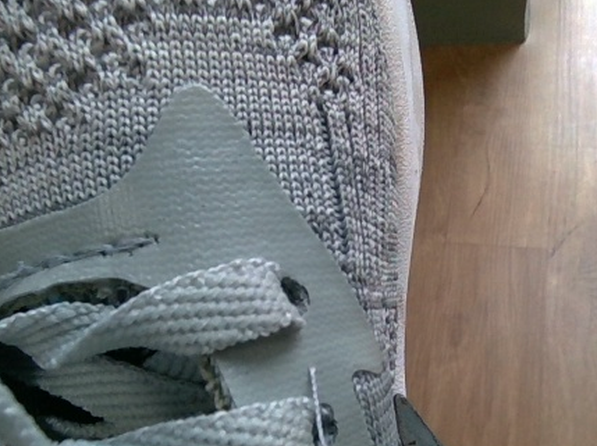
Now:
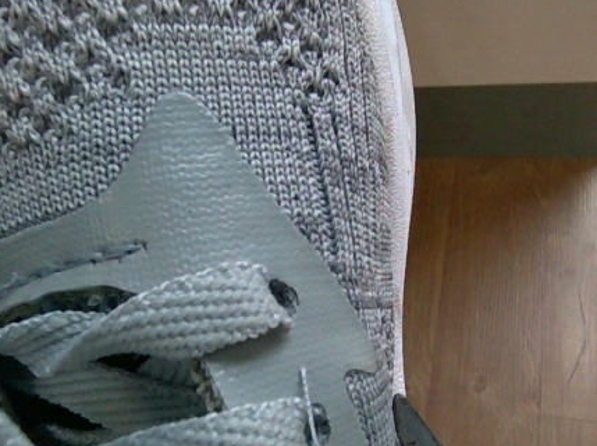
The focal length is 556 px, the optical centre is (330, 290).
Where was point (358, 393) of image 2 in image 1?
moved
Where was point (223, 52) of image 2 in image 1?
moved
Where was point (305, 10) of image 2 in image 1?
moved
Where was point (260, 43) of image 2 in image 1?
moved
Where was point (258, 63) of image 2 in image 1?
moved
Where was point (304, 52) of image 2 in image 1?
moved
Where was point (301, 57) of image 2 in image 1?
moved
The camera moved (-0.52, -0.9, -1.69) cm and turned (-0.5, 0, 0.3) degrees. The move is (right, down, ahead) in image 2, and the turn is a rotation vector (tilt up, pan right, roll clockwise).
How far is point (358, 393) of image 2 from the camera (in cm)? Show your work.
In image 1: it moved, so can't triangulate
Depth by eye: about 7.7 cm
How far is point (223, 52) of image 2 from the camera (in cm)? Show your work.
In image 1: it moved, so can't triangulate
Depth by eye: about 7.4 cm
